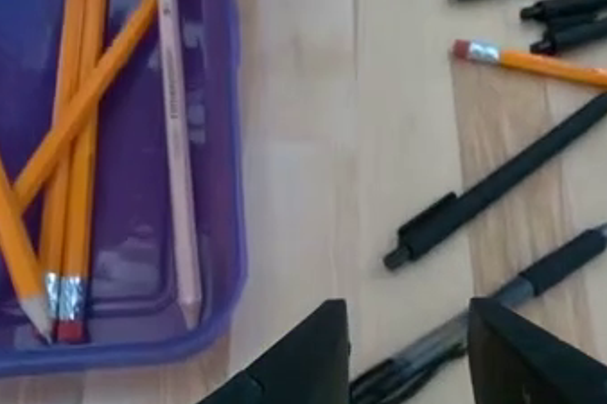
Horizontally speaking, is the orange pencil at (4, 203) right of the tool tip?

No

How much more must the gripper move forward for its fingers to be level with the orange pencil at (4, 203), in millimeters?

76

